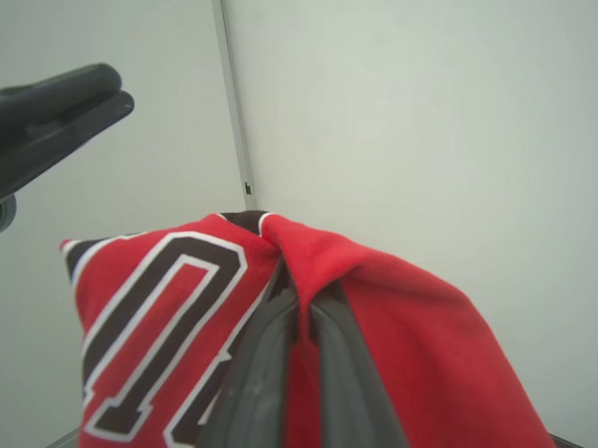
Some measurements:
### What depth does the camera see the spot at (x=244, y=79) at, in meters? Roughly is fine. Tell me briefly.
Around 0.82 m.

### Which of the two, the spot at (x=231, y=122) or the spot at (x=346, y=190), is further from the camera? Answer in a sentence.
The spot at (x=231, y=122) is the more distant one.

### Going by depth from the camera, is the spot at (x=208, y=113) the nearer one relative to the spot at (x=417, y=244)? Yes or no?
No.

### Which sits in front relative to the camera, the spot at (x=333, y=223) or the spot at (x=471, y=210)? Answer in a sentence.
The closer one is the spot at (x=471, y=210).

